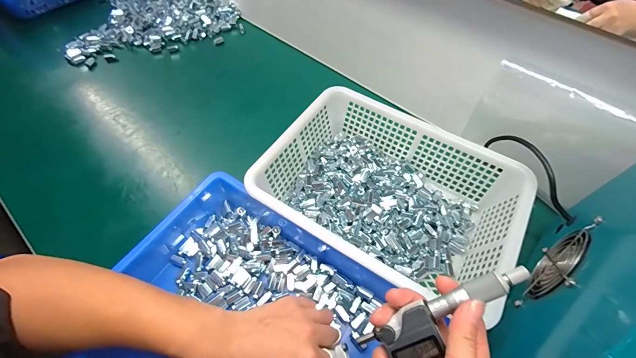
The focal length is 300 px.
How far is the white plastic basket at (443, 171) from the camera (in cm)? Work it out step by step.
Edge pixels: (263, 154), (517, 263)
Real size ≈ 38.0 cm
Size in pixels = √((517 - 263)² + (263 - 154)²) = 276 px
Distance = focal length × real size / size in pixels = 300 × 38.0 / 276 = 41.3 cm
